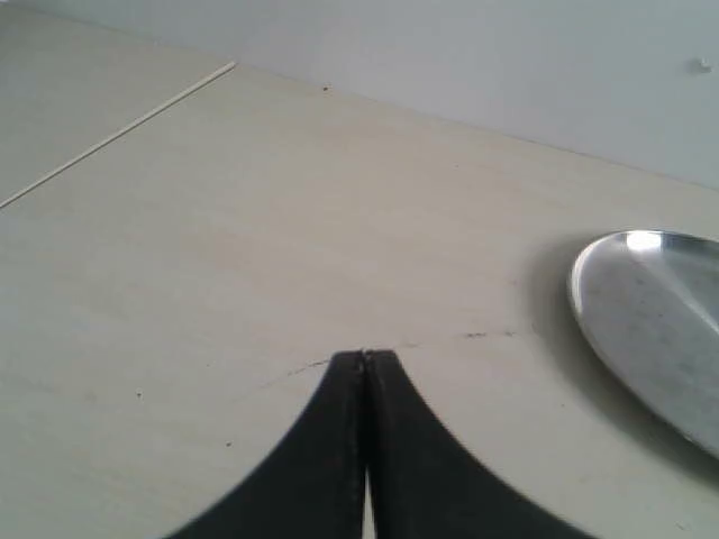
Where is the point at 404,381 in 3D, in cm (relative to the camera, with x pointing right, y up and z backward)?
(0.9, -2.5, -10.0)

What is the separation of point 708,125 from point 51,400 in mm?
651

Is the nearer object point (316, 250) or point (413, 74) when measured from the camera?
point (316, 250)

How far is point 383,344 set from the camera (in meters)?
0.363

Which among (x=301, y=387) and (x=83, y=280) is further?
(x=83, y=280)

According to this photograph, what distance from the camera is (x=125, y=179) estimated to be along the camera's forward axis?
1.559 ft

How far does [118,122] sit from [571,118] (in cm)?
48.8

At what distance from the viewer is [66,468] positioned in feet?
0.880

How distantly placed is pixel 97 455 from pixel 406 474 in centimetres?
25.6

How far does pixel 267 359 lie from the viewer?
1.112 feet

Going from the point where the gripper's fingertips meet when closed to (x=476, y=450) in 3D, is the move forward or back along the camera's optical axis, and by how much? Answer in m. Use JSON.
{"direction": "forward", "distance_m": 0.190}

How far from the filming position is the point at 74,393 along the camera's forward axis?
0.991ft

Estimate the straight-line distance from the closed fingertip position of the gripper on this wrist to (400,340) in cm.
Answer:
25.2

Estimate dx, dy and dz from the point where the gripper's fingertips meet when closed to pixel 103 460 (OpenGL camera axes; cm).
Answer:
(-12.6, -7.5, -15.5)

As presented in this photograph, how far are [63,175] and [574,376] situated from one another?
1.395 ft

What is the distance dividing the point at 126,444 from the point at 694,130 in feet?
2.038

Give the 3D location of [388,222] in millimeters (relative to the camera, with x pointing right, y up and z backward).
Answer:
(27, 19, -480)

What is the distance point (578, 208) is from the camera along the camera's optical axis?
54.8 centimetres

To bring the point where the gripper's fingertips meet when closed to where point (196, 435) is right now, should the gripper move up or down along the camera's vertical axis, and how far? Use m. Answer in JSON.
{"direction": "down", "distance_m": 0.068}

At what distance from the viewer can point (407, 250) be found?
17.76 inches

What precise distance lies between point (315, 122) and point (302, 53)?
0.413 feet

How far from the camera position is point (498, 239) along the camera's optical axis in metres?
0.482

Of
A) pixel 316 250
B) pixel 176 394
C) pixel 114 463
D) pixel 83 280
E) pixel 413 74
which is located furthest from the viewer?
pixel 413 74

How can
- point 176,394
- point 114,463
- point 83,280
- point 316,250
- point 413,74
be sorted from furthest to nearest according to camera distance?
point 413,74, point 316,250, point 83,280, point 176,394, point 114,463

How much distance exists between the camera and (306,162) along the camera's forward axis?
54.4 cm

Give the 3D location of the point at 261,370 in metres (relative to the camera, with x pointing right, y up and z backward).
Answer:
(-0.058, -0.075, -0.332)

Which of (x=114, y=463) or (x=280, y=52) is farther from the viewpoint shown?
(x=280, y=52)
